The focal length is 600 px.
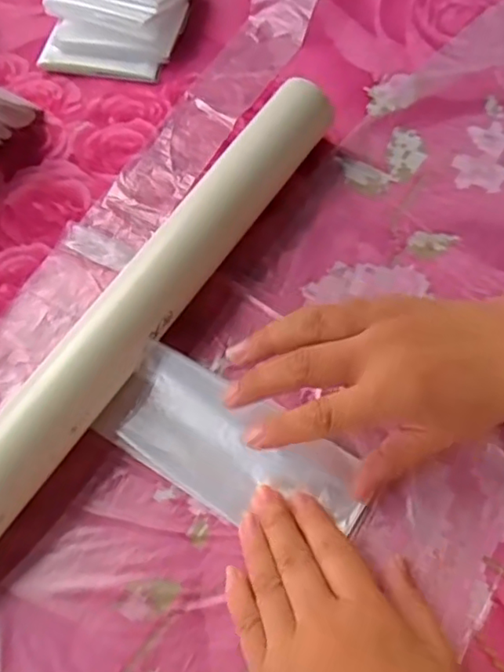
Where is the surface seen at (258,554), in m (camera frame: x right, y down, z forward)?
(0.003, 0.105, 0.277)

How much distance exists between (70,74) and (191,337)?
22.0 centimetres

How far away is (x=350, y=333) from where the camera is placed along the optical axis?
27.0 cm

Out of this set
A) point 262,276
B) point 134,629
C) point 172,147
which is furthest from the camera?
point 172,147

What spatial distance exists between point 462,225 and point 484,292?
46 mm

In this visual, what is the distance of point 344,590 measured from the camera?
0.246 m

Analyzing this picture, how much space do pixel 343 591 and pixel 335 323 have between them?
4.63 inches

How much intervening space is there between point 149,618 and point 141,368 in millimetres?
125

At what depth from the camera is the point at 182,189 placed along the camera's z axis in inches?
15.22

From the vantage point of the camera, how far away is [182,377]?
317mm

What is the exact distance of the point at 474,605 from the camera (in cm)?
27.6

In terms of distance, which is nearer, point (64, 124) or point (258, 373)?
point (258, 373)

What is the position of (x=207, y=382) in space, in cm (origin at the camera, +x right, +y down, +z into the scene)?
(-2.4, 2.5, 31.8)

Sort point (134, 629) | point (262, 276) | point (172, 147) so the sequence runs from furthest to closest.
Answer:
point (172, 147) → point (262, 276) → point (134, 629)

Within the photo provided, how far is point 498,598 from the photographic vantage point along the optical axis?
27.7cm

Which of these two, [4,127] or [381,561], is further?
[4,127]

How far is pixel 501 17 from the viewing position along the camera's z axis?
436 millimetres

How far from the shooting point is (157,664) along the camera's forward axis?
26.9cm

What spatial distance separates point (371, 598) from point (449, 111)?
1.025 feet

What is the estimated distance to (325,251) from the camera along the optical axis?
1.192 feet

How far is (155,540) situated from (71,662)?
0.067 meters

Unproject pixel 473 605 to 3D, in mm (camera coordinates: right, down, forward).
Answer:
(105, 129, 276)

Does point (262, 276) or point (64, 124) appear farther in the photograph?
point (64, 124)
